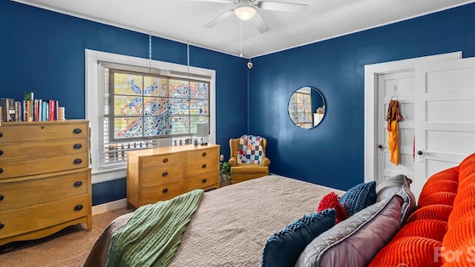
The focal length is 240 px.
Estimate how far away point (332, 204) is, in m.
1.262
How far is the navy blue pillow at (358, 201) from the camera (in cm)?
138.3
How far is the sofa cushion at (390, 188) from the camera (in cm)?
141.4
